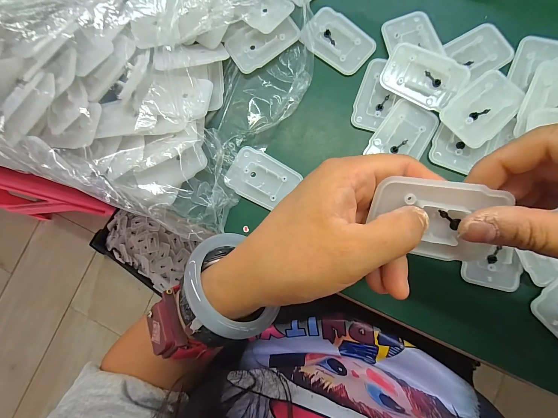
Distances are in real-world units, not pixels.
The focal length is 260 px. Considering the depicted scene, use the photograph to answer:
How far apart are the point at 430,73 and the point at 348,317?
239 mm

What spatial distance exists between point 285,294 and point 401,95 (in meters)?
0.206

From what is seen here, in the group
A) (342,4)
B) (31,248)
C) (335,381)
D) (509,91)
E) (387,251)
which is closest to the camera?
(387,251)

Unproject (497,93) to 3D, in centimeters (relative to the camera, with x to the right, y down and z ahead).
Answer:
(18.4, -9.7, 21.9)

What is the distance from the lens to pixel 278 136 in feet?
0.810

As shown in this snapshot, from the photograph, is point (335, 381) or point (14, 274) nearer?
point (335, 381)

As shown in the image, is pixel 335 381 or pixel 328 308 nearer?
pixel 335 381

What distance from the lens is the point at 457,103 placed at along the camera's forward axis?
22.0 centimetres

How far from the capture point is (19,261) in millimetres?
1168

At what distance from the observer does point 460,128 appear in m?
0.215

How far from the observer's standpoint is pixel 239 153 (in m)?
0.248

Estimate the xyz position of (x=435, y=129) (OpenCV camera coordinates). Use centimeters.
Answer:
(13.8, -7.0, 22.8)

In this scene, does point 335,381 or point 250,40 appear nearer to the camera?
point 335,381

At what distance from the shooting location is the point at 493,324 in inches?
8.13

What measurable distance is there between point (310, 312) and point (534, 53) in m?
0.308

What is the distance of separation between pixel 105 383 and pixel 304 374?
0.150 metres

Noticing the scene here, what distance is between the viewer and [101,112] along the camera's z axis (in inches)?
9.41

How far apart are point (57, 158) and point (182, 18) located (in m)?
0.167

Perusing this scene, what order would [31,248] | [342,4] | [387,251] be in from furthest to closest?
[31,248] → [342,4] → [387,251]

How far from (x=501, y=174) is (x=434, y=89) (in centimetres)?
13.4

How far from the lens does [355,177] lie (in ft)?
0.417

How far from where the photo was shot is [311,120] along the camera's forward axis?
24.7cm

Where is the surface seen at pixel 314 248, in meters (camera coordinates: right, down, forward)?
(0.016, 0.018, 0.115)
